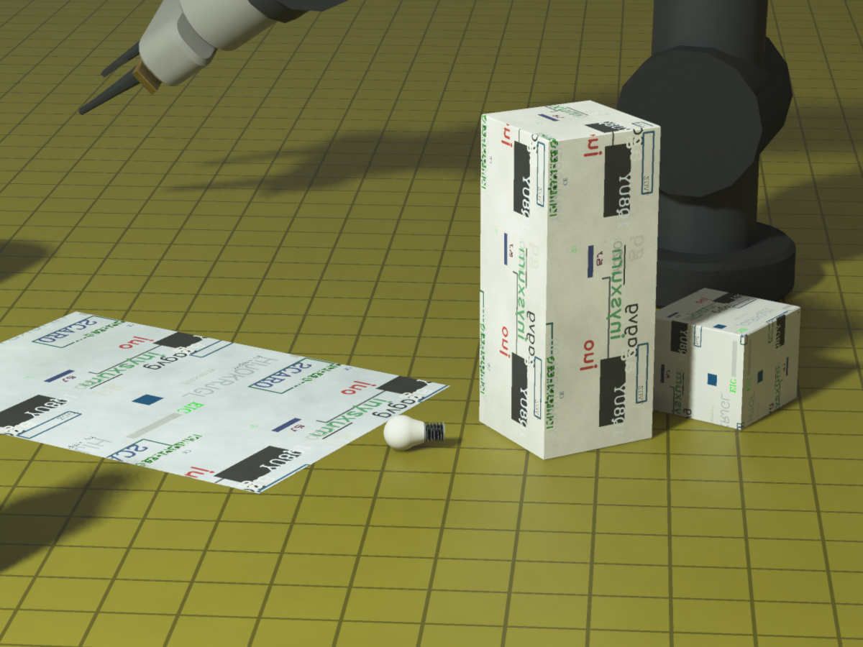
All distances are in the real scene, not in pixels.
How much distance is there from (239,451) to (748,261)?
1.401 feet

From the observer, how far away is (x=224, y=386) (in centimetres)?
158.4

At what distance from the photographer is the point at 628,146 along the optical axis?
1430mm

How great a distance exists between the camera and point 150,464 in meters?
1.46

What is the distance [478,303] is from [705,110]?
0.676 ft

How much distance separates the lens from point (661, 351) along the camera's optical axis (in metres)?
1.53

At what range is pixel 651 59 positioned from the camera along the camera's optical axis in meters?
1.69

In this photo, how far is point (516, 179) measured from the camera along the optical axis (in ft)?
4.73

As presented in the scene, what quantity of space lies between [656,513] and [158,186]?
77.5cm

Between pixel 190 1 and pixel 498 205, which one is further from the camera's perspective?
pixel 190 1

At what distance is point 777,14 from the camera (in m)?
2.73

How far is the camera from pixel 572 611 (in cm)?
126.4

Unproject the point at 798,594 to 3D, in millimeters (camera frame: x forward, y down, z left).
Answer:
(1283, 138, -186)

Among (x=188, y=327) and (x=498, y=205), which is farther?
(x=188, y=327)

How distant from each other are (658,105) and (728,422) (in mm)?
280

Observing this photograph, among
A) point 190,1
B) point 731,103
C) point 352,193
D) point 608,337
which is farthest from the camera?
point 352,193

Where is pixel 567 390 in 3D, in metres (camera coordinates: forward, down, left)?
(1.456, 0.039, -0.078)
